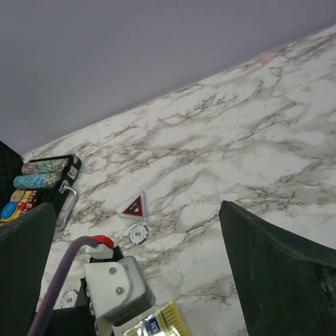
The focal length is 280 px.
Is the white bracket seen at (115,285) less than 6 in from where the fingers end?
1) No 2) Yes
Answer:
2)
